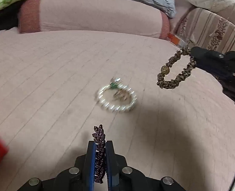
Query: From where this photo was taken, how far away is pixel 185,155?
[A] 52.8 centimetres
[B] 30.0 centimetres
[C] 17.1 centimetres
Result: C
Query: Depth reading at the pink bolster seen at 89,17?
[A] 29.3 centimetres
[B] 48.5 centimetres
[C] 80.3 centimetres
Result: B
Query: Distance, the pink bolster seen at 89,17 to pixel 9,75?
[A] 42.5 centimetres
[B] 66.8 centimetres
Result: A
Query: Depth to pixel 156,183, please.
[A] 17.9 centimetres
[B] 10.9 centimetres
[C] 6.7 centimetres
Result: C
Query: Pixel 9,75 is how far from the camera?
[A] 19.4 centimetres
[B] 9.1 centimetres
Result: A
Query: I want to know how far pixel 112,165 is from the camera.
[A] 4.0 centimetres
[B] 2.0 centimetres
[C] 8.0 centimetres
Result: C
